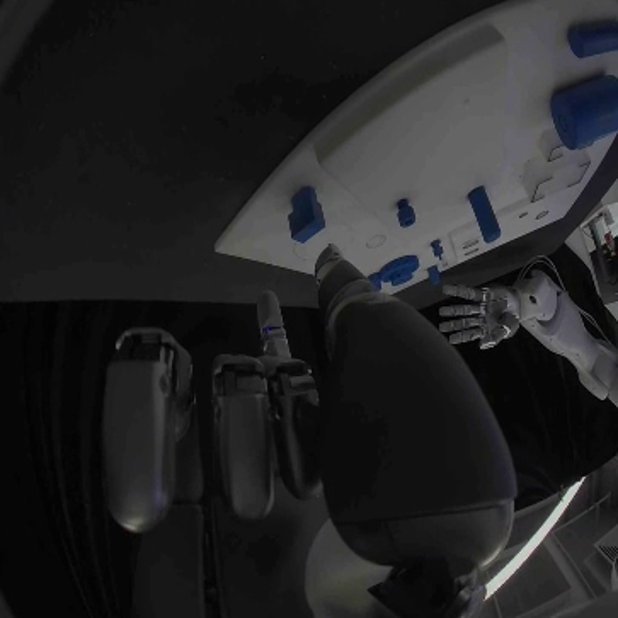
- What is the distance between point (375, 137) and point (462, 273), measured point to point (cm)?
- 48 cm
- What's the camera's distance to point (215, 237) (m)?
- 0.18 m
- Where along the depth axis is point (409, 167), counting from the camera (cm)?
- 13 cm
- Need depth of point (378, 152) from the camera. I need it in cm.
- 11 cm
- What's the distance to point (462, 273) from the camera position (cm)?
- 46 cm
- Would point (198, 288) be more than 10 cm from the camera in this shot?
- Yep
